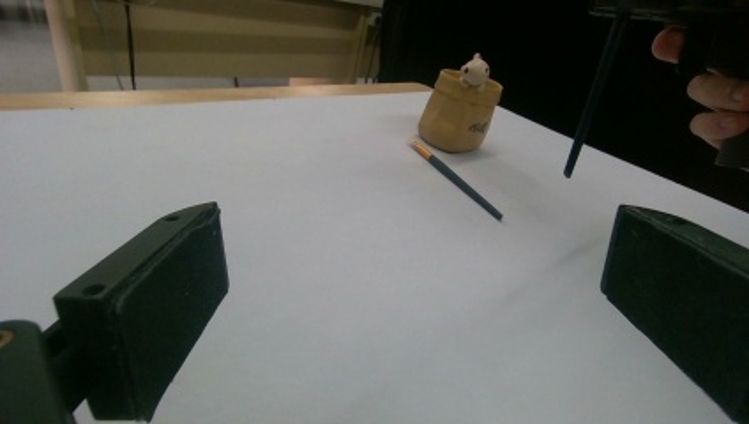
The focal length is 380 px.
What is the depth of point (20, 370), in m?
0.047
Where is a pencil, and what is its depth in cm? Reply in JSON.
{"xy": [433, 159], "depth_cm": 39.4}
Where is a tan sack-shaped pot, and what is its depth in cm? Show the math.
Location: (458, 110)
Edges: (444, 151), (469, 83)
Size in the image = sqrt((469 - 444)**2 + (151 - 83)**2) = 72 px
True size ~ 7.6 cm
Distance from the camera = focal length * true size / size in the image = 380 * 7.6 / 72 = 40.1 cm
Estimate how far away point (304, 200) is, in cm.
29.1
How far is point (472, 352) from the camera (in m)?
0.203
